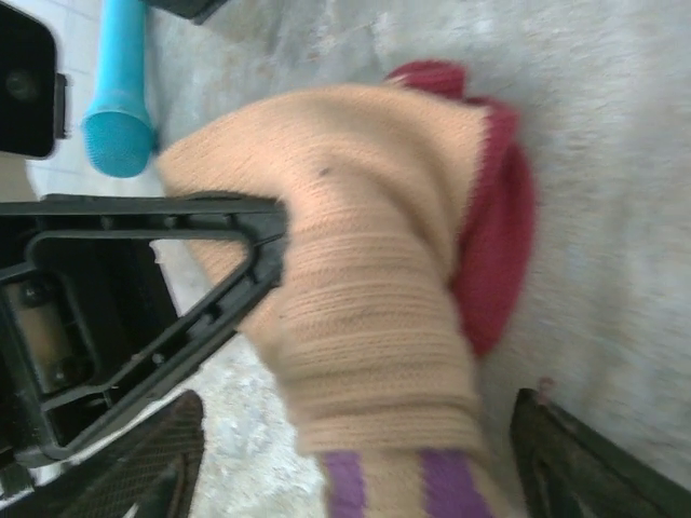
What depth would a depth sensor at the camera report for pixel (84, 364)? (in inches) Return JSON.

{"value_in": 4.2}

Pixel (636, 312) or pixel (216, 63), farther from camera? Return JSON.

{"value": "pixel (216, 63)"}

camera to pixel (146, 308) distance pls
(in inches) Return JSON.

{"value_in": 5.1}

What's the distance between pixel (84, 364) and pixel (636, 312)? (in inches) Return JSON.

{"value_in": 5.0}

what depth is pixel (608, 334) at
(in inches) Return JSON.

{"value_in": 3.4}

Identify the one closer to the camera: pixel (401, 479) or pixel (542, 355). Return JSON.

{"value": "pixel (401, 479)"}

